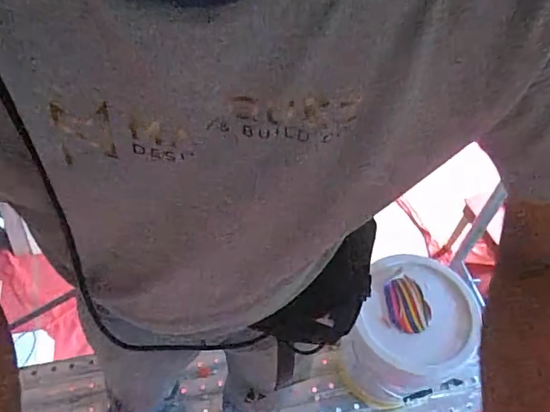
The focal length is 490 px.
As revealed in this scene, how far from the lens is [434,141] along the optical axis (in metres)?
0.292

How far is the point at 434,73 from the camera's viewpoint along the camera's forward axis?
0.843ft

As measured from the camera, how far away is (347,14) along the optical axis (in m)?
0.226

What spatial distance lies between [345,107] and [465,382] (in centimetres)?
139.2

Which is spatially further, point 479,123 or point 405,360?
point 405,360

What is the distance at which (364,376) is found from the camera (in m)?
1.298

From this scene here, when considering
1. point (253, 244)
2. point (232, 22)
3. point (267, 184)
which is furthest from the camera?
point (253, 244)

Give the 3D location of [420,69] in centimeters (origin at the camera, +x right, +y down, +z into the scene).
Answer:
(7.5, -7.0, 25.4)

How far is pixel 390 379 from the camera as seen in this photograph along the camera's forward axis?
1.247 m

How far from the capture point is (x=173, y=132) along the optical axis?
26.4 cm

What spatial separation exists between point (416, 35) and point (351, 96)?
0.044 m

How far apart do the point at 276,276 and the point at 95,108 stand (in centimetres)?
19.4

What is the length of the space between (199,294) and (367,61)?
23.8cm

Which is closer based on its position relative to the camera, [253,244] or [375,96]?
[375,96]

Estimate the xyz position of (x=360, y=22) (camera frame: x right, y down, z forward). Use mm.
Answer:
(40, -86, 230)

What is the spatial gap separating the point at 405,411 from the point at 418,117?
51.58 inches

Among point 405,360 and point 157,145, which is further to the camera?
point 405,360

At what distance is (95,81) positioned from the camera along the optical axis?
242mm

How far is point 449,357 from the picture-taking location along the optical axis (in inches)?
43.53

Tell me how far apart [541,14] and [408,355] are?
975mm

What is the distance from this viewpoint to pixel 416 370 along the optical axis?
3.547ft

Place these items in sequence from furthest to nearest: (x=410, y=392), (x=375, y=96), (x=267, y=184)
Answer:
1. (x=410, y=392)
2. (x=267, y=184)
3. (x=375, y=96)

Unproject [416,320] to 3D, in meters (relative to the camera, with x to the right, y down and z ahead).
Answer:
(0.328, 0.264, 1.137)
